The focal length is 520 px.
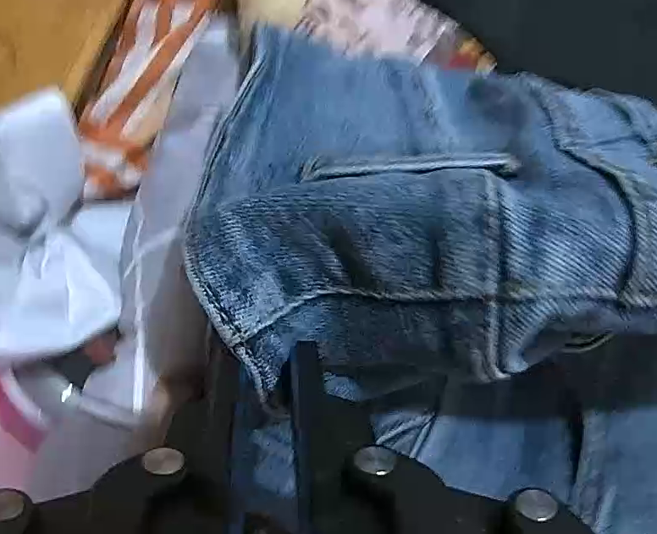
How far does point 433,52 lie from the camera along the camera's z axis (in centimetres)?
27.2

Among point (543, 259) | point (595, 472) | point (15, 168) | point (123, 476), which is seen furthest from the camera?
point (15, 168)

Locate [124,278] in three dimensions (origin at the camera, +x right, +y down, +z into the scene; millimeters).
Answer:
(-95, 6, 232)

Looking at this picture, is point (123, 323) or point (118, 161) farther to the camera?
point (118, 161)

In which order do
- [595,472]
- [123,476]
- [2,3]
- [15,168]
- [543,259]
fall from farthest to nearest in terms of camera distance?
[2,3], [15,168], [595,472], [543,259], [123,476]

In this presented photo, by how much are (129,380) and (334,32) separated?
187mm

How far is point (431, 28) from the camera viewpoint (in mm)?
282

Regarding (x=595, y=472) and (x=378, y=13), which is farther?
(x=378, y=13)

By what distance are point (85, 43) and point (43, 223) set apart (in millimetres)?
108

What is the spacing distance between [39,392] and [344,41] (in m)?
0.231

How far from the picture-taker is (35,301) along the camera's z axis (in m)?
0.217

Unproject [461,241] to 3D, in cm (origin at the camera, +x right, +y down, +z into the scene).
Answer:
(3.1, -0.6, 11.6)

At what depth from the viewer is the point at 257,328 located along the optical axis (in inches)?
4.67

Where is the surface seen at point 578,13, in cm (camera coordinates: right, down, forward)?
(20.0, -18.9, 33.6)

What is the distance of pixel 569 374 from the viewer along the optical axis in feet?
0.585

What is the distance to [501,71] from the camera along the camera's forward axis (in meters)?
0.310

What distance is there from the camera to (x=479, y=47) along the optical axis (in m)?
0.305

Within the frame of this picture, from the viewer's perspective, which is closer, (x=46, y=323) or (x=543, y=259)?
(x=543, y=259)

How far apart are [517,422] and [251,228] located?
12.3 cm

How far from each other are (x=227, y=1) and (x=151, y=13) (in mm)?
54

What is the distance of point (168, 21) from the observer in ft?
1.025

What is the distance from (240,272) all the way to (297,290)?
1.4 cm

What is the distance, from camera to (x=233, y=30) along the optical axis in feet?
0.959
